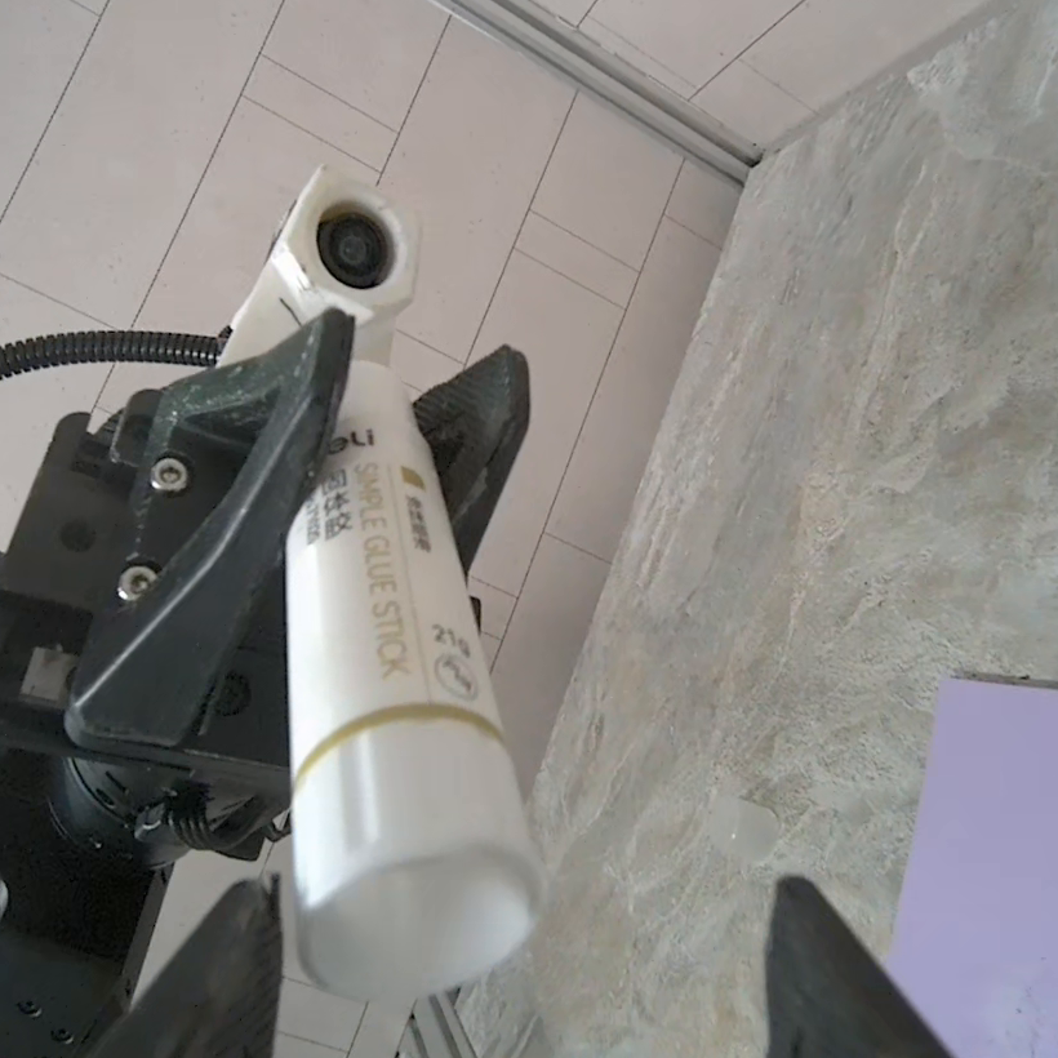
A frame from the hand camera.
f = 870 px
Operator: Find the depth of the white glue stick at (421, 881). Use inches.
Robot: Close to 3.5 in.
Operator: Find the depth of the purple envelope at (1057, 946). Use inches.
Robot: Looks like 11.5 in.
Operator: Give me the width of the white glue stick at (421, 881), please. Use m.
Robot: About 0.025 m, judging by the image.
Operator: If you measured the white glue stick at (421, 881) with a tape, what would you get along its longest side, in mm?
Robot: Roughly 84 mm at its longest.
